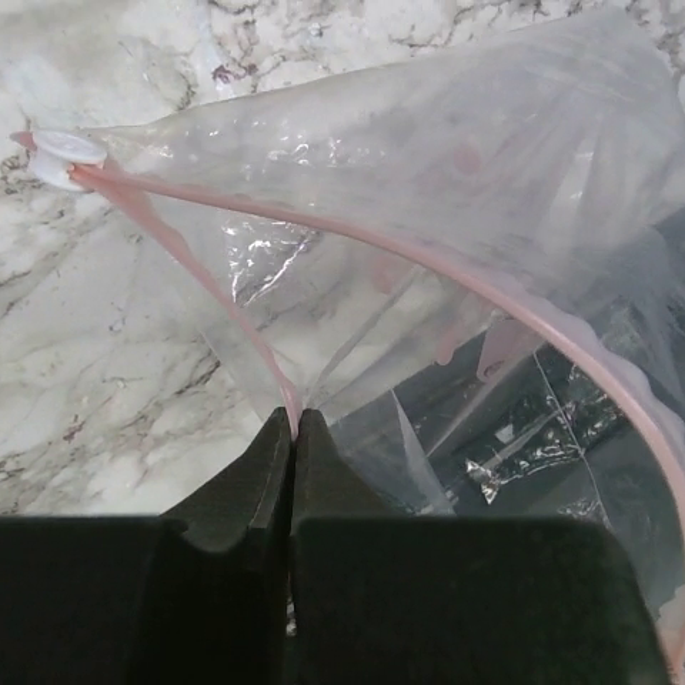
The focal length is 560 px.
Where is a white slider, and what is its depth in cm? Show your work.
Location: (60, 149)
Edge pixels: (55, 186), (73, 132)
Apparent span = √((73 − 55)² + (186 − 132)²) = 57 px
Physical span ≈ 2.7 cm
Distance from the camera = focal length × physical span ÷ apparent span = 560 × 2.7 ÷ 57 = 26.5 cm
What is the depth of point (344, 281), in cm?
33.4
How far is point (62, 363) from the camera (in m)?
0.28
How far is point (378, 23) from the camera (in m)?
0.32
